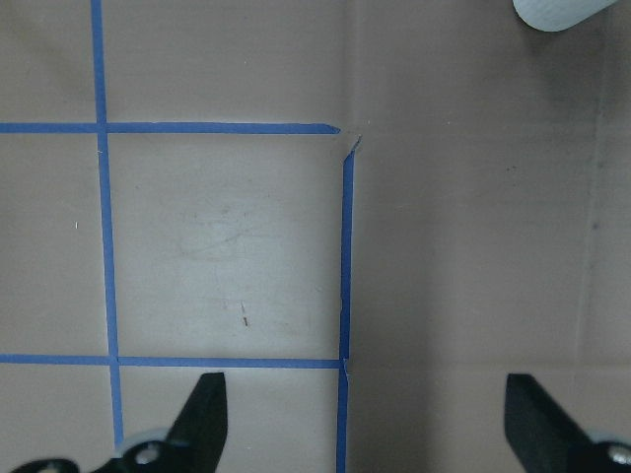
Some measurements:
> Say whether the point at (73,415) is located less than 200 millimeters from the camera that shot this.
no
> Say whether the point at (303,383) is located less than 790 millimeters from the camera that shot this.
yes
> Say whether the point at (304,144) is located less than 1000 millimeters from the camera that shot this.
yes
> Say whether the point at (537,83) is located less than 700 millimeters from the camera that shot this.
yes
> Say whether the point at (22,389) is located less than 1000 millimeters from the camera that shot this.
yes
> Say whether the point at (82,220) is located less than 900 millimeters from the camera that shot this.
yes
